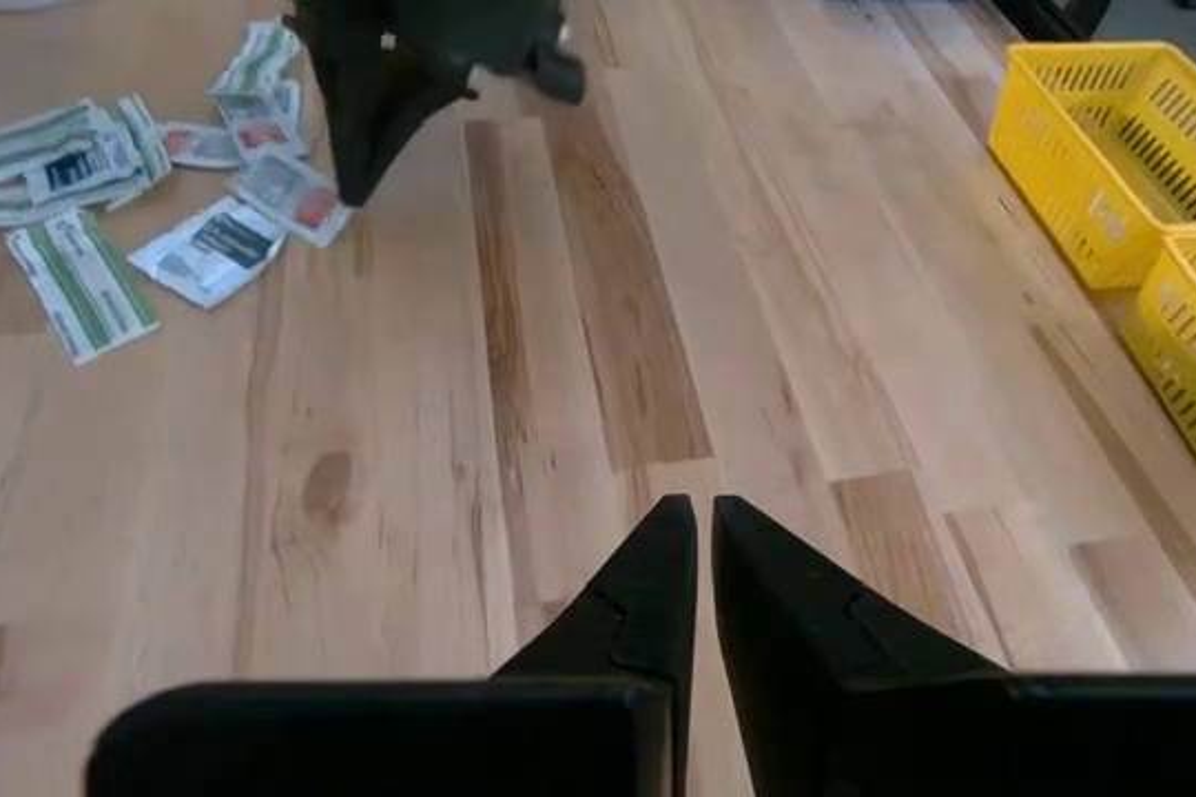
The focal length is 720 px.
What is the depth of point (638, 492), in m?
0.29
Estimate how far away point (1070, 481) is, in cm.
30.9
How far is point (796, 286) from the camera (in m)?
0.36
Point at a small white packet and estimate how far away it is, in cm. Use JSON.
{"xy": [209, 257], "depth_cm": 32.5}
